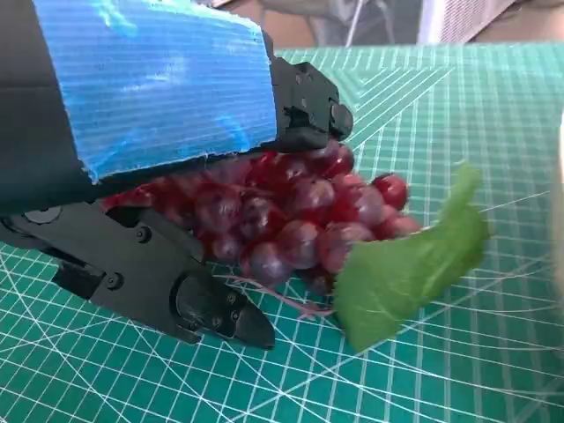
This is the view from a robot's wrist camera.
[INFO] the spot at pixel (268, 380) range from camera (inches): 5.2
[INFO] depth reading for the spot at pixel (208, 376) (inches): 5.3
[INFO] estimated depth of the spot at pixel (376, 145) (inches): 8.5
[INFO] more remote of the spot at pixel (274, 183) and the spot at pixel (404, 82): spot at pixel (404, 82)
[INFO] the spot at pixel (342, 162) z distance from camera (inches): 5.5
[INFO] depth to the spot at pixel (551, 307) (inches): 5.2
